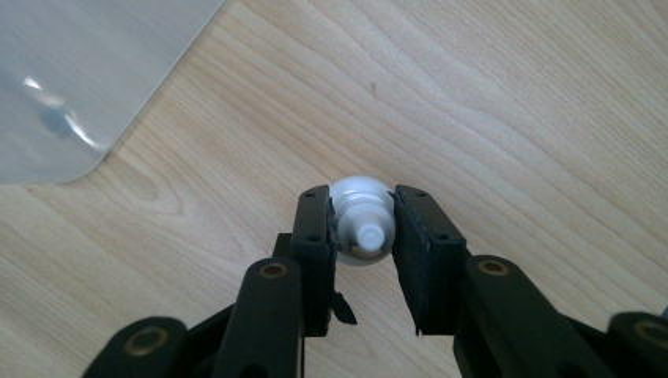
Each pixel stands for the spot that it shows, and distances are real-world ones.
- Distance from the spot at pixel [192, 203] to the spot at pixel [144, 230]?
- 2.6 centimeters
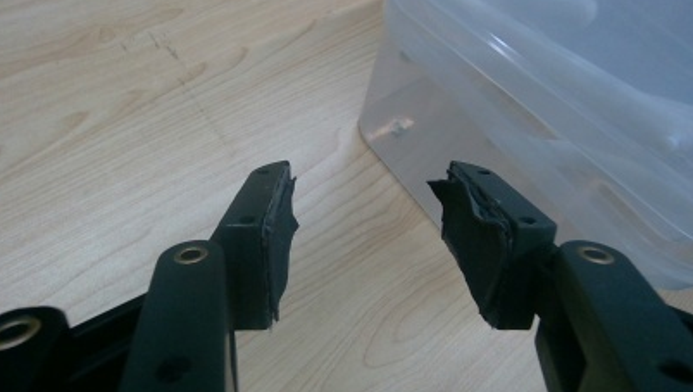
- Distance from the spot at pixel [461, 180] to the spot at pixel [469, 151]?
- 8.6 centimeters
